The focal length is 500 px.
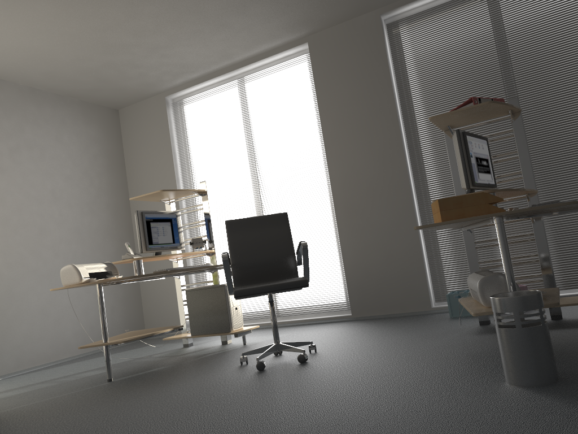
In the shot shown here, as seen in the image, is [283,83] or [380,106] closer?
[380,106]

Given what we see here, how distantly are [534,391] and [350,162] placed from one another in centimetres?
333

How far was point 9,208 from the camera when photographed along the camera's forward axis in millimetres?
5032

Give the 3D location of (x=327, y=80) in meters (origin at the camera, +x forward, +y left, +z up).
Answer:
(5.18, -0.40, 1.41)

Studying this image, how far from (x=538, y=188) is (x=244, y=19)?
307 cm

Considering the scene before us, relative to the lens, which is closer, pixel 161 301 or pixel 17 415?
pixel 17 415

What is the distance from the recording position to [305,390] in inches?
99.7

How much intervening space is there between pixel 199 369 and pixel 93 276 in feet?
3.71

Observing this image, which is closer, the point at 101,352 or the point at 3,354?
the point at 3,354

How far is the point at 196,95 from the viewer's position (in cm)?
609

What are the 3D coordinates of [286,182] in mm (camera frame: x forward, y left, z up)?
(5596, 28, 382)

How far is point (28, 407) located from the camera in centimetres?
318

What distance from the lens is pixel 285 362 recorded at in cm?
336

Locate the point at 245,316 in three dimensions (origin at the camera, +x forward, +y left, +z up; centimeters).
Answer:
(568, 49, -113)

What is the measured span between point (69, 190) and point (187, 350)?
2.42 metres

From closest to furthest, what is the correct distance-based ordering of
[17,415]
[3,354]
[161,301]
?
[17,415], [3,354], [161,301]

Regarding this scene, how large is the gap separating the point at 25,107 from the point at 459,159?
459 centimetres

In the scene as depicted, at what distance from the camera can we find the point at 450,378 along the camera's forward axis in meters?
2.34

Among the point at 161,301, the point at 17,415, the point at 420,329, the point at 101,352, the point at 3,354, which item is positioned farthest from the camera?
the point at 161,301

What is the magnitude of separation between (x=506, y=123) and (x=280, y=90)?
2347 mm

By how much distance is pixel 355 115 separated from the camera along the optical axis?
502 centimetres

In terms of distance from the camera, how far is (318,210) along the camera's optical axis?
5.27 meters

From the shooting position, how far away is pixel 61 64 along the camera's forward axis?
16.7ft
